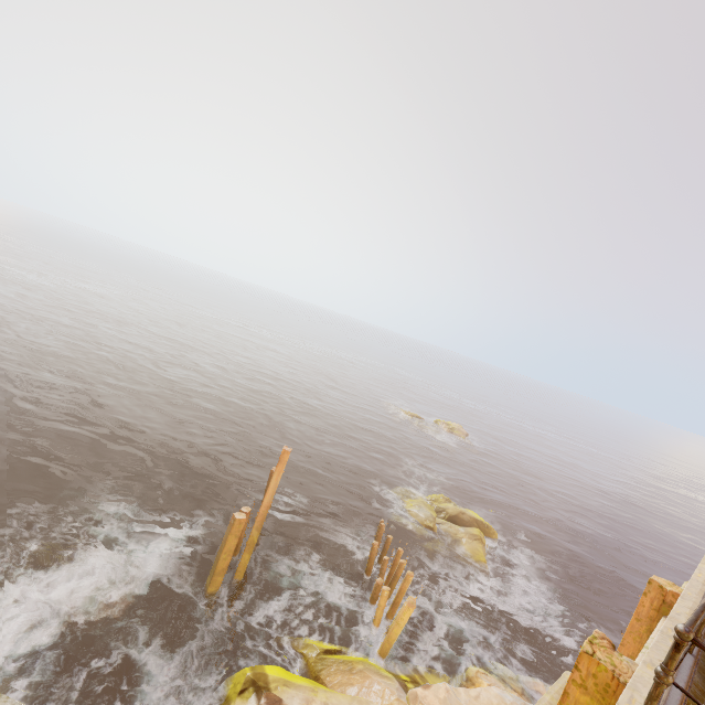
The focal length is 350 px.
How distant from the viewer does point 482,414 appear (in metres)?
75.6

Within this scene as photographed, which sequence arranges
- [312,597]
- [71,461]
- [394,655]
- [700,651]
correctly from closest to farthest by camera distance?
1. [700,651]
2. [394,655]
3. [312,597]
4. [71,461]

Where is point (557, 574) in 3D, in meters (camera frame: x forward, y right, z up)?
(22.15, 12.89, -13.97)

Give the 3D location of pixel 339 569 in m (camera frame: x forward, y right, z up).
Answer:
(16.23, -0.61, -10.03)

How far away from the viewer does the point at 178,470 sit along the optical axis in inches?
772

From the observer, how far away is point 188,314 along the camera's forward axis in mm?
74805

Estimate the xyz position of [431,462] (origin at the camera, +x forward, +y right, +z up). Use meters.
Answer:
(34.70, 7.81, -10.92)

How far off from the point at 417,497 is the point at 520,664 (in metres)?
10.5

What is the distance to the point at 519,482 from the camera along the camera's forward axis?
37.7 metres

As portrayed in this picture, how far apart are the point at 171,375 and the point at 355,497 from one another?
73.0 feet

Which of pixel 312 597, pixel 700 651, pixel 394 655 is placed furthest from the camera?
pixel 312 597

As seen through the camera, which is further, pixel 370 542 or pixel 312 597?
pixel 370 542

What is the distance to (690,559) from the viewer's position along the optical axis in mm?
32166

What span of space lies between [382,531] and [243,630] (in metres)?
6.73

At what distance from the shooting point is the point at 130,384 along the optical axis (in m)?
29.0

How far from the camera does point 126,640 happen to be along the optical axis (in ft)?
34.3

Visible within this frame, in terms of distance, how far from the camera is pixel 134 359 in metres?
35.5

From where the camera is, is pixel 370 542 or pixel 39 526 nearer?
pixel 39 526

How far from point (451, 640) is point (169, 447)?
17900mm

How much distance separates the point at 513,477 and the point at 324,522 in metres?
27.8

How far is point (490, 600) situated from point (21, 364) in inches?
1350

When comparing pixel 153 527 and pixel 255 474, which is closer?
pixel 153 527

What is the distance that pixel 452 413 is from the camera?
65093 mm
